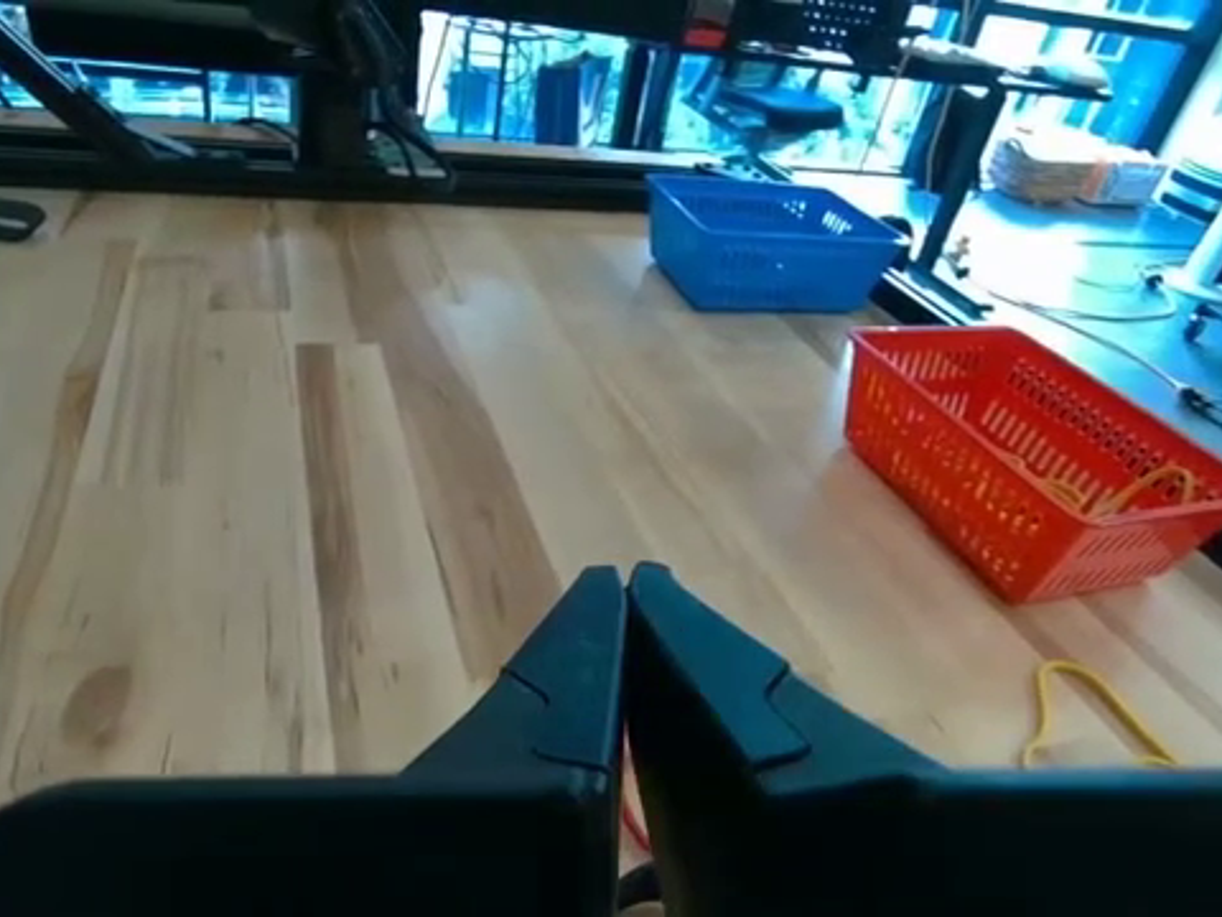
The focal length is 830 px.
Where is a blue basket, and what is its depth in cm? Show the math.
Pixel: (767, 245)
Opposite edges: (653, 241), (900, 248)
Size in the image = √((900 − 653)² + (248 − 241)²) = 247 px
Real size ≈ 16.2 cm
Distance = focal length × real size ÷ size in the image = 830 × 16.2 ÷ 247 = 54.4 cm
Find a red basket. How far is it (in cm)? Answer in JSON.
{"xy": [986, 480], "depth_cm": 34.0}
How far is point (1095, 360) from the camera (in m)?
2.754
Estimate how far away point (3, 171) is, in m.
0.543
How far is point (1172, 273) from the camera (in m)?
3.488
